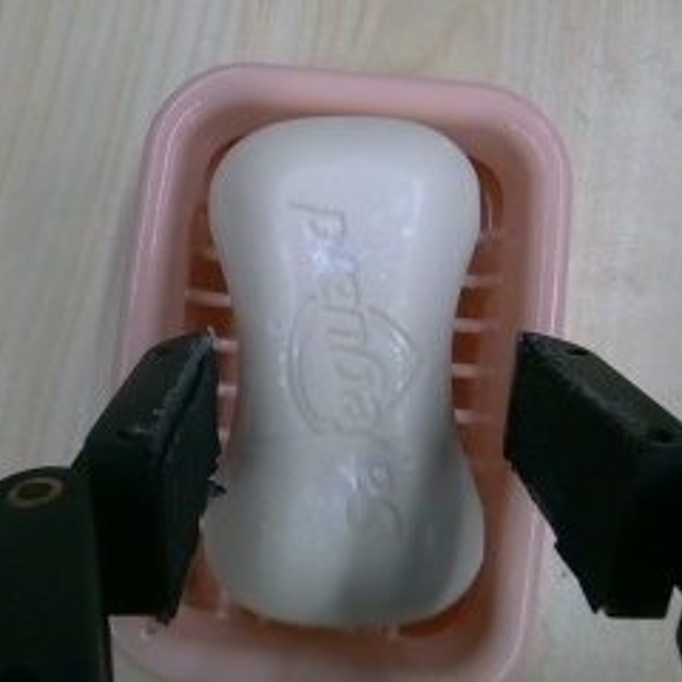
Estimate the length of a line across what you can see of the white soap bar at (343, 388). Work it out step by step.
Actual size: about 8.8 cm
Endpoints: (343, 117), (343, 623)
Apparent size = 623 - 117 = 506 px
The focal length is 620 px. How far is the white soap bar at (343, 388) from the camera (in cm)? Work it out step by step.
Depth = focal length * actual size / apparent size = 620 * 8.8 / 506 = 10.8 cm
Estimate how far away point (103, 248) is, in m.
0.153
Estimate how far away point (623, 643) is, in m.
0.144
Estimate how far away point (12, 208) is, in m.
0.155
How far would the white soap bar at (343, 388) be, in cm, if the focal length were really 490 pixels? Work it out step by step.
Depth = focal length * actual size / apparent size = 490 * 8.8 / 506 = 8.5 cm
